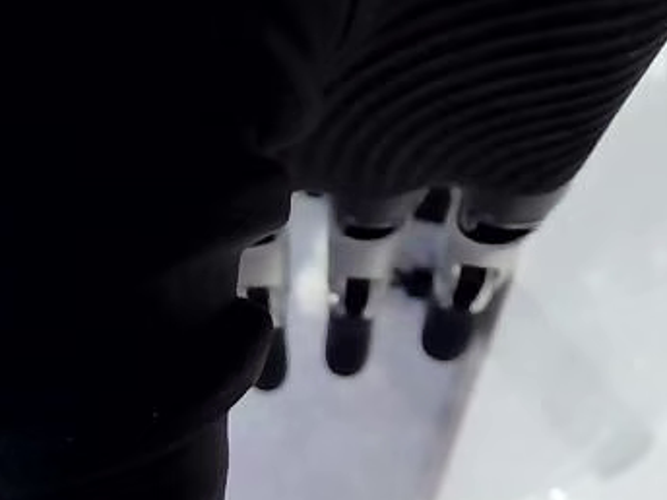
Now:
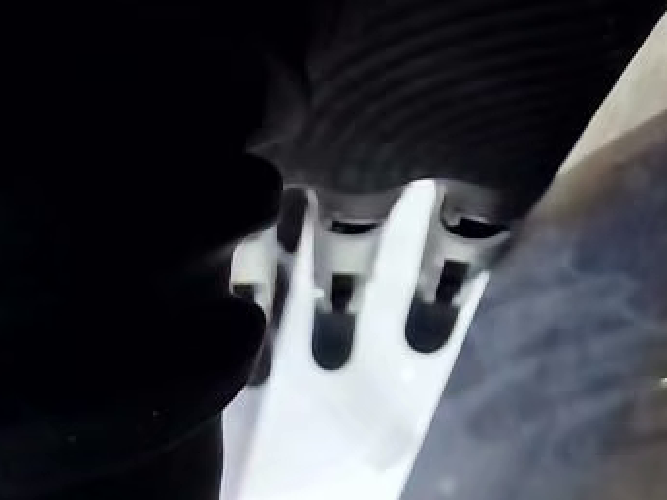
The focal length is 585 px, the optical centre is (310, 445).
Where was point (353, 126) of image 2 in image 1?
on the gripper
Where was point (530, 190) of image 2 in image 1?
on the gripper
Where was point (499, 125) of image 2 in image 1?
on the gripper
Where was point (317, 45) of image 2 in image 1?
on the gripper
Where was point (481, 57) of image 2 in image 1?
on the gripper
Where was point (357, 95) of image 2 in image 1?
on the gripper
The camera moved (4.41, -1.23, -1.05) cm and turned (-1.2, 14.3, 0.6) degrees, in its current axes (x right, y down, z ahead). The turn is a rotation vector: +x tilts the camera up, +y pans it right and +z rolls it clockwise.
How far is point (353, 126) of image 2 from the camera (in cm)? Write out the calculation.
In image 1: it moves with the camera, so can't triangulate
Depth by eye ~ 7.2 cm
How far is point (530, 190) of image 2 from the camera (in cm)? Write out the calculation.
In image 1: it moves with the camera, so can't triangulate
Depth by eye ~ 8.9 cm
